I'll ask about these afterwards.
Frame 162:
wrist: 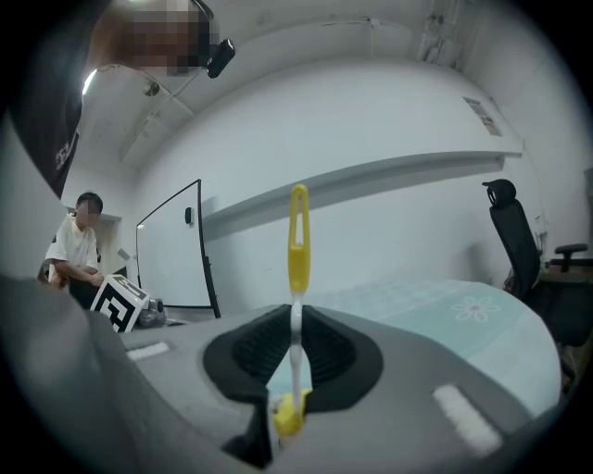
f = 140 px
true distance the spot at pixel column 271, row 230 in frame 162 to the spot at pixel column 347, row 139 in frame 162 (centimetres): 86
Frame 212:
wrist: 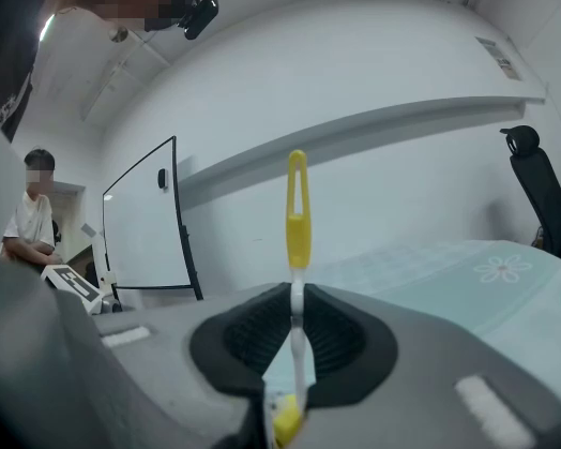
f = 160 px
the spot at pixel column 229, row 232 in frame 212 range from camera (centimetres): 111
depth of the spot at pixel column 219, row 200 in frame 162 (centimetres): 99
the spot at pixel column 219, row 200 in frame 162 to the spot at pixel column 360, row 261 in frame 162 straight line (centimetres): 113
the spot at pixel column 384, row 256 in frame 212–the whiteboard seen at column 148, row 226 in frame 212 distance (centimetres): 141
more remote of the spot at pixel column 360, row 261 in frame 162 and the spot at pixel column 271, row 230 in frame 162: spot at pixel column 271, row 230 in frame 162
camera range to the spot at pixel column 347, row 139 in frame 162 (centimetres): 81
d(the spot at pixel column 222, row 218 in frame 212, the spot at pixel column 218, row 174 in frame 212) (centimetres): 31
